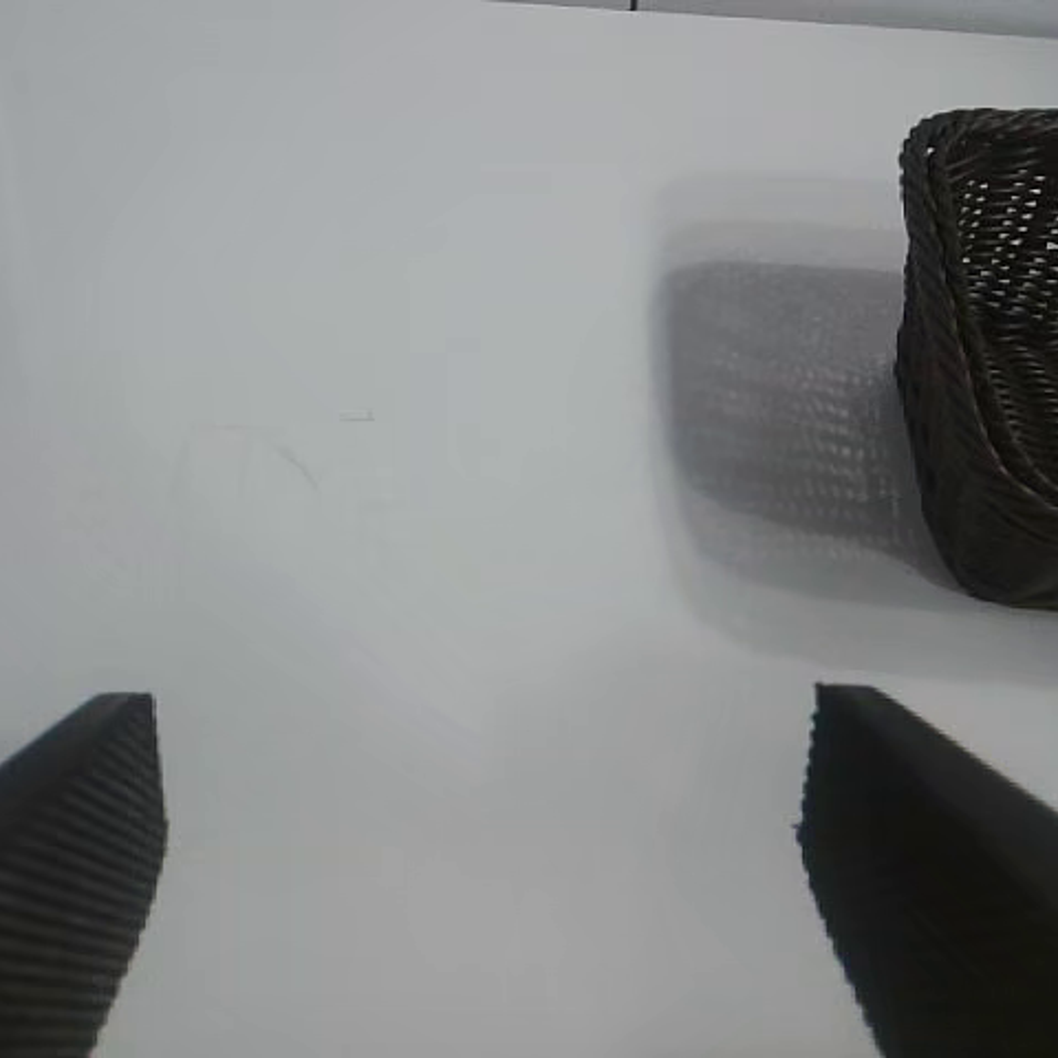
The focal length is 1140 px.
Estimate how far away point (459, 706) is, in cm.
38.4
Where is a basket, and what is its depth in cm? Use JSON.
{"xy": [1041, 340], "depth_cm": 49.5}
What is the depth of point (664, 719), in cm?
38.5
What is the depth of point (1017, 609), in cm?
41.8
